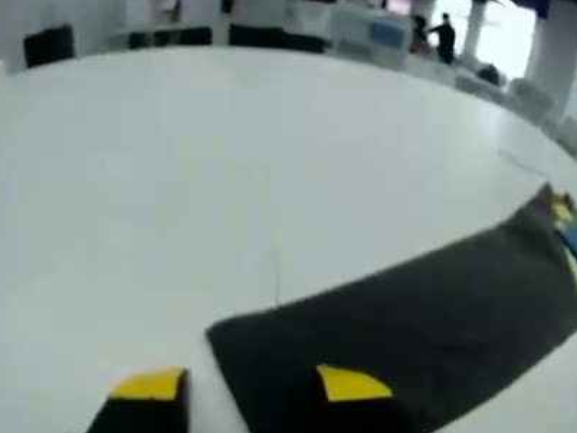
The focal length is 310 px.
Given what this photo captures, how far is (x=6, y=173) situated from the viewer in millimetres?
207

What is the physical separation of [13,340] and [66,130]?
0.279 metres

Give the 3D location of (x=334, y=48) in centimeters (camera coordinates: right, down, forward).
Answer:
(31.0, -103.3, 167.0)

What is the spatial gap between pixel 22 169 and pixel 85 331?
0.219m

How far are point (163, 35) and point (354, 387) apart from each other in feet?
11.268

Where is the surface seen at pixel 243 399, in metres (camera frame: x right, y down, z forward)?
(-0.016, 0.074, 0.108)

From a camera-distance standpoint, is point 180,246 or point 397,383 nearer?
point 397,383

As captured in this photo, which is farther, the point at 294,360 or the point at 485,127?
the point at 485,127

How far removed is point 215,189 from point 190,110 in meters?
0.179

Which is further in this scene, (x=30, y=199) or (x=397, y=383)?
(x=30, y=199)

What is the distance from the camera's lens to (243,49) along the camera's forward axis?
2.502ft

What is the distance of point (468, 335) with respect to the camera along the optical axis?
0.148m

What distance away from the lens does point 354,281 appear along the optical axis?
17.0 centimetres

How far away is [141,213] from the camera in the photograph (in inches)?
7.42

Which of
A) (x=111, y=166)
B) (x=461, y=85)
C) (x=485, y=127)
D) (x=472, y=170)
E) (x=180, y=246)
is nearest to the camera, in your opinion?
(x=180, y=246)

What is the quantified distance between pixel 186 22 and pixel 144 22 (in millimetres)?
320

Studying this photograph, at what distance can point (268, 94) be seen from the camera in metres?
0.426

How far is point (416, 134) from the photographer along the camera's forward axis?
15.52 inches

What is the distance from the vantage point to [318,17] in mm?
1755

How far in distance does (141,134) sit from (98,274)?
0.609ft

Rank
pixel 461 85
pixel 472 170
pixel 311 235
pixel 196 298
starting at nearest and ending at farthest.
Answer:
pixel 196 298
pixel 311 235
pixel 472 170
pixel 461 85

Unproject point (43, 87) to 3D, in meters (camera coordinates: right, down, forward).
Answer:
(-0.514, -0.302, 0.464)

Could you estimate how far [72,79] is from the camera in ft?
1.594
